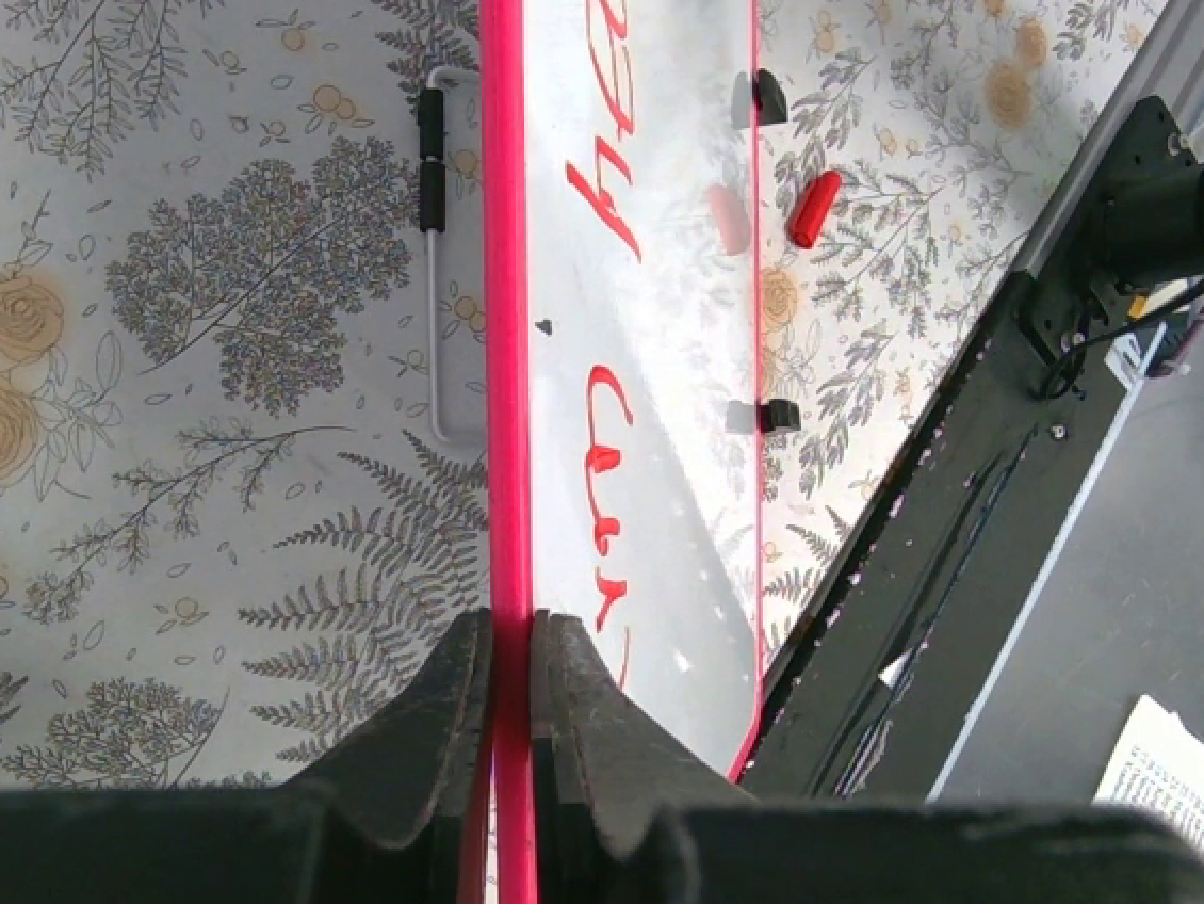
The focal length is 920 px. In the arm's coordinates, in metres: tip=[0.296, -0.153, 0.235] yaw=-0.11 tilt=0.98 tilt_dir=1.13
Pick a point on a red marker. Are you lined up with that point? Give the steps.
Red marker: at (817, 197)
Spot straight below the gripper: (274, 582)
Offset right in the image: about 0.262 m
Offset up in the image: about 0.191 m
Image right, in the arm's axes = (cos(yaw), sin(yaw)) = (cos(-0.11), sin(-0.11)) = (0.994, -0.110)
Image up, in the arm's axes = (-sin(yaw), cos(yaw)) = (0.110, 0.994)
Move = offset right * image right + offset up * image up = 0.262 * (0.994, -0.110) + 0.191 * (0.110, 0.994) = (0.281, 0.161) m
Goal = tip + move = (0.296, -0.153) + (0.281, 0.161) = (0.577, 0.008) m
Length of the move = sqrt(0.281^2 + 0.161^2) = 0.324 m
Lined up (within 0.02 m)? 0.324 >= 0.02, so no
